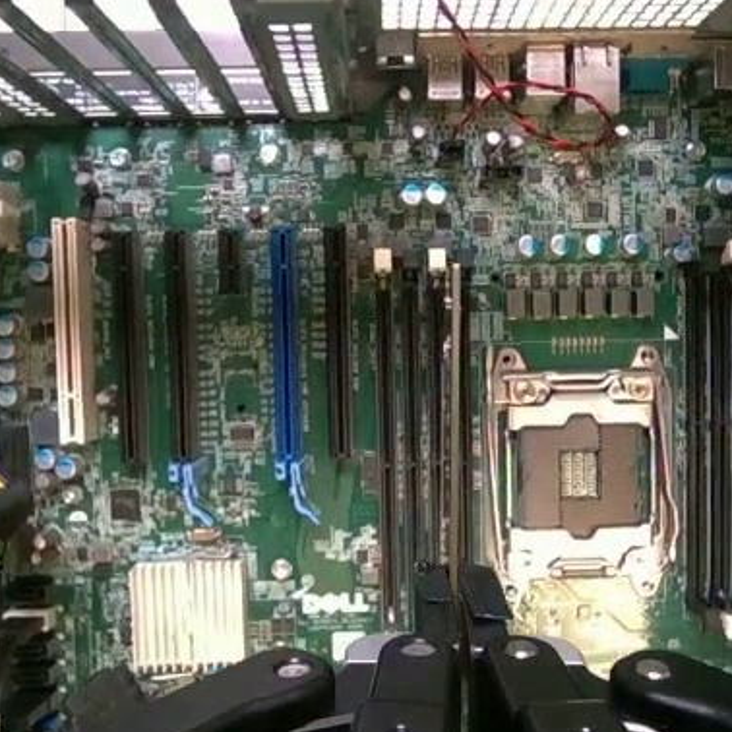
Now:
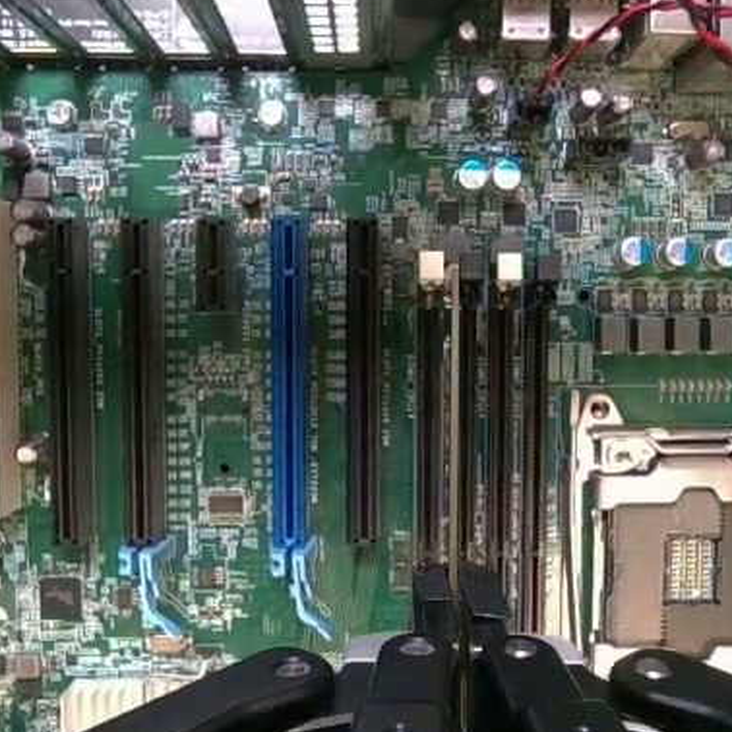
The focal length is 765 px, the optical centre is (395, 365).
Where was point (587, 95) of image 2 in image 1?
[491, 136]
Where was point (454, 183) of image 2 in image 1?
[399, 200]
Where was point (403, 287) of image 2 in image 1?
[366, 275]
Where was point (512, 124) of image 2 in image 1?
[439, 158]
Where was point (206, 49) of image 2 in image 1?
[220, 109]
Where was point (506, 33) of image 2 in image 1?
[431, 95]
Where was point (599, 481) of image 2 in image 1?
[509, 410]
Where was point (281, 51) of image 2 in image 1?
[274, 110]
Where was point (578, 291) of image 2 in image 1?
[490, 275]
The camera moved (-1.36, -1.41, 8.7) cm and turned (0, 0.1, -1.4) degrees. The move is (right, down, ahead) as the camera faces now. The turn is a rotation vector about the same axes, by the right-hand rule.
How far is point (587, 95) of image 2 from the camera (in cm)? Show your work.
Match in image 1: (491, 136)
Lens distortion: small
With the camera's turn undone = (491, 136) rotated by (0, -0.1, 1.4) degrees = (495, 138)
Shift in x = 495 - 587 = -92 px
Pixels from centre = 495 - 395 = 100 px
Depth = (focal length · move right - pixels from centre · move ahead) / shift = (765 · (-1.36) - 100 · 8.7) / (-92) = (-1040.4 - 870) / (-92) = -1910.4 / (-92) = 20.8 cm
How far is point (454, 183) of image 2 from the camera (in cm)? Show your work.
Match in image 1: (399, 200)
Lens distortion: small
With the camera's turn undone = (399, 200) rotated by (0, -0.1, 1.4) degrees = (402, 200)
Shift in x = 402 - 454 = -52 px
Pixels from centre = 402 - 395 = 7 px
Depth = (focal length · move right - pixels from centre · move ahead) / shift = (765 · (-1.36) - 7 · 8.7) / (-52) = (-1040.4 - 60.9) / (-52) = -1101.3 / (-52) = 21.2 cm
